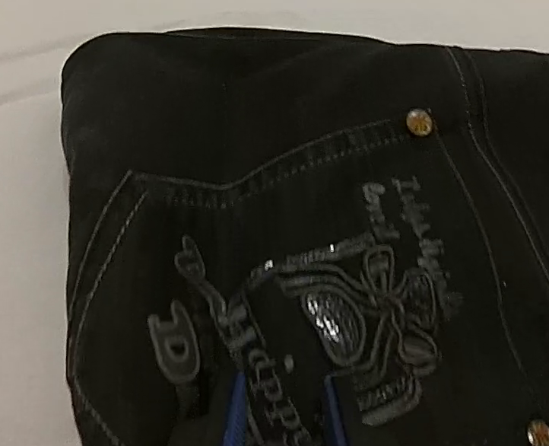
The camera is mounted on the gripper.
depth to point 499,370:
16 centimetres
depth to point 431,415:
15 centimetres
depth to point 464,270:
17 centimetres
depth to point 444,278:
17 centimetres
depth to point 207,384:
14 centimetres
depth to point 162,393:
13 centimetres
